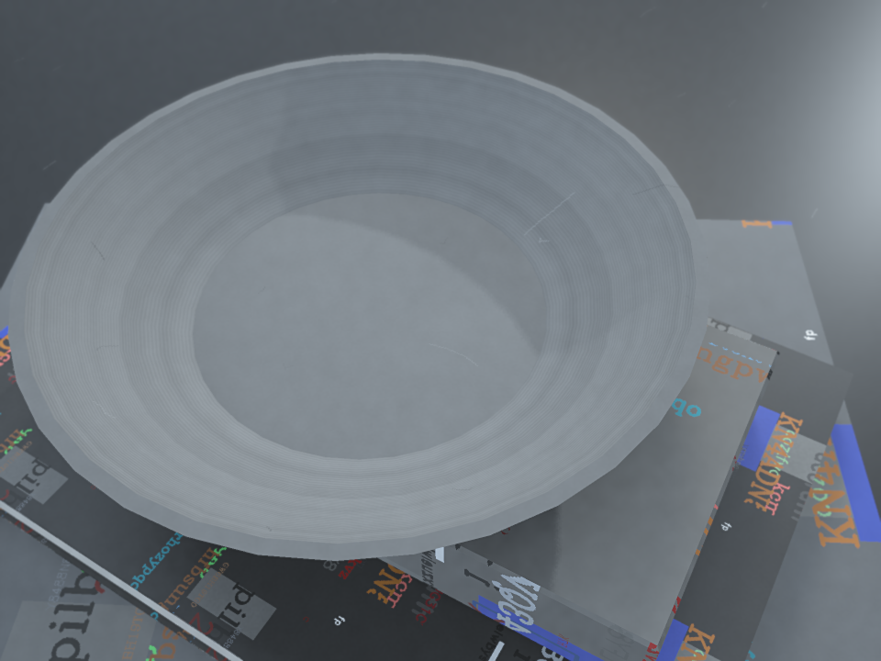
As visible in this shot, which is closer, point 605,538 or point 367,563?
point 605,538

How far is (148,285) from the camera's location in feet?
0.664

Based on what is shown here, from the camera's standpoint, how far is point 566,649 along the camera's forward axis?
6.95 inches

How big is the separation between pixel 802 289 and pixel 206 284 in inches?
6.95

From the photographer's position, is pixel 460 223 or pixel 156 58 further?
pixel 156 58

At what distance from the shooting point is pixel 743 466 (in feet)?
0.686

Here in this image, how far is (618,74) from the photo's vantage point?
15.41 inches

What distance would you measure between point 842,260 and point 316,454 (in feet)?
0.731

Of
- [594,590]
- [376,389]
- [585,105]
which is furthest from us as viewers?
[585,105]

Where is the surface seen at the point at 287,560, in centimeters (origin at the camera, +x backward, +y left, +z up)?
(-19.5, 3.4, -5.1)

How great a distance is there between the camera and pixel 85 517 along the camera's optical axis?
7.99 inches

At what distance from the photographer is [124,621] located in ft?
0.672

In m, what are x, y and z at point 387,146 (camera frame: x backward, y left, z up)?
(-0.233, 0.014, 0.049)

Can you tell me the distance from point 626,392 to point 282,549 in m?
0.070

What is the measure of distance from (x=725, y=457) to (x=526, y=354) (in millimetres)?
47

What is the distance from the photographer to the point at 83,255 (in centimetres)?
19.5

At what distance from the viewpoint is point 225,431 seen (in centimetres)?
18.0
